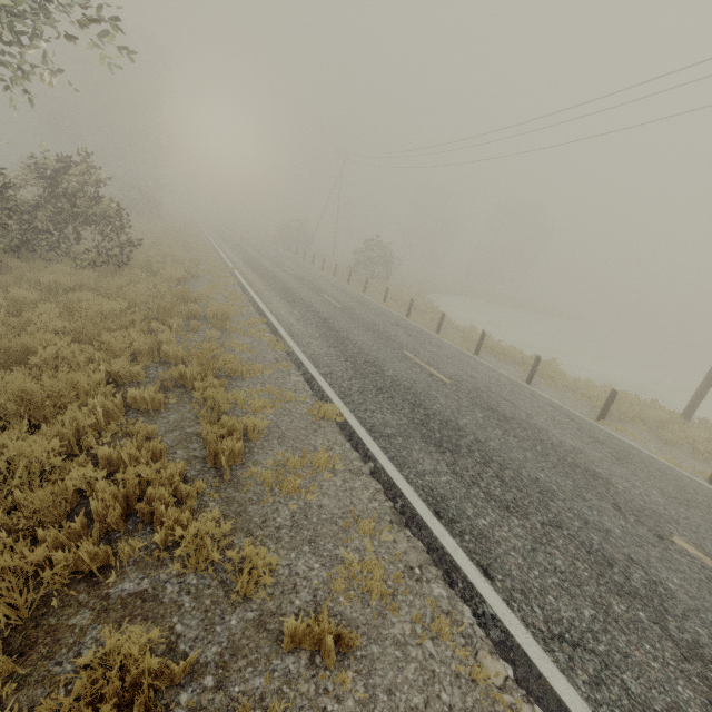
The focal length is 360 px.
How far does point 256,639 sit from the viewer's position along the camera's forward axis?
2.96 metres

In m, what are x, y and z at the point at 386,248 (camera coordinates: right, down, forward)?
(2.54, -8.92, 29.59)

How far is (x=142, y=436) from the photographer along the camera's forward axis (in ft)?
14.6

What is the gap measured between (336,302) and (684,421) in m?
13.0

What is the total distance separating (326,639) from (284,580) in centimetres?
84

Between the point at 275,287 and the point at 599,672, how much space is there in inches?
614

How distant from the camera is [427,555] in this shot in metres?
4.17

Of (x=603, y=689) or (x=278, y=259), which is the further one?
(x=278, y=259)

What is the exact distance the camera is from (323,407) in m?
6.54

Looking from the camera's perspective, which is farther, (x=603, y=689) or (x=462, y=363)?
(x=462, y=363)

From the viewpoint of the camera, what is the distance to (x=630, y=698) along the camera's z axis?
3051 mm

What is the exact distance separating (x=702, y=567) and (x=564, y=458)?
2.33m

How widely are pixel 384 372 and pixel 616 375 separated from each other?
17.5m

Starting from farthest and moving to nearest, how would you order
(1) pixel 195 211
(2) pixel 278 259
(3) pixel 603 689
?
(1) pixel 195 211
(2) pixel 278 259
(3) pixel 603 689

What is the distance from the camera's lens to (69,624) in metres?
2.81

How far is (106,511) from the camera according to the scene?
11.7ft

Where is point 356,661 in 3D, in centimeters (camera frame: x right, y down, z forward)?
(0, 256, 298)

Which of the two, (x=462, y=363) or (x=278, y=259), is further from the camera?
(x=278, y=259)

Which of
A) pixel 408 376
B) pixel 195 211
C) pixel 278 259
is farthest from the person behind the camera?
pixel 195 211

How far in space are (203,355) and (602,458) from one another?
8236mm
